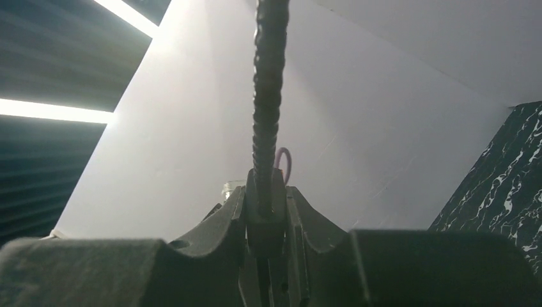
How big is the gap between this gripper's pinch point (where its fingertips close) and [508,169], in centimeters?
62.2

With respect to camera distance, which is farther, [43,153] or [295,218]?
[43,153]

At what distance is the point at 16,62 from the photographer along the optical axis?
1670 millimetres

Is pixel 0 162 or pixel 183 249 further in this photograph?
pixel 0 162

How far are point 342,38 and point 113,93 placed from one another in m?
2.28

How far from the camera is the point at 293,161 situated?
0.79m

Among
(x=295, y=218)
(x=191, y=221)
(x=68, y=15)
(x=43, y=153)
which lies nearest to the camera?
(x=295, y=218)

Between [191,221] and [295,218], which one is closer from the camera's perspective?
[295,218]

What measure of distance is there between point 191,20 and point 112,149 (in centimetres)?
46.2

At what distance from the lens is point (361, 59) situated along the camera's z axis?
73.9 centimetres

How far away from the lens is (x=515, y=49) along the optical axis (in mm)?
492

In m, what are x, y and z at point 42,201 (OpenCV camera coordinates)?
(-1.993, 0.390, 2.385)

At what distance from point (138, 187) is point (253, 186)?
2.757 ft

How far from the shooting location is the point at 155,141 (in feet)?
2.74

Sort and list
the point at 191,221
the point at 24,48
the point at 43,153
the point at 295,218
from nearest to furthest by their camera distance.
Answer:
the point at 295,218, the point at 191,221, the point at 24,48, the point at 43,153

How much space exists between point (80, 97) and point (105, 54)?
0.39 m

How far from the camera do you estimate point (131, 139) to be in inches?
33.39

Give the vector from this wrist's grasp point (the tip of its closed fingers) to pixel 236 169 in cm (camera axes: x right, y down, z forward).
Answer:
(-9.9, 1.8, 65.5)

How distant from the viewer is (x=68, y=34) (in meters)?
1.85

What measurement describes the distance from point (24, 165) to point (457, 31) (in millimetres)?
2721

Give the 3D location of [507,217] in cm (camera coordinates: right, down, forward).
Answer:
(41.6, 10.8, 48.4)

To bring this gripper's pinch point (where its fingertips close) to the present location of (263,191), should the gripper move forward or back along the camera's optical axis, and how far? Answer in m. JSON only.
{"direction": "back", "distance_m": 0.045}

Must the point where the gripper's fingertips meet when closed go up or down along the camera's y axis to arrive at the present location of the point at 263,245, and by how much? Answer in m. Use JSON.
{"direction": "down", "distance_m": 0.019}

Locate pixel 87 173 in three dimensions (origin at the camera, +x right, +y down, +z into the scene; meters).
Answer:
(-0.593, 0.056, 0.884)

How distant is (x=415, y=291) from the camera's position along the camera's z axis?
0.099 feet

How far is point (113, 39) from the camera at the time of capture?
2.15 m

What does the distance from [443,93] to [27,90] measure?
2320mm
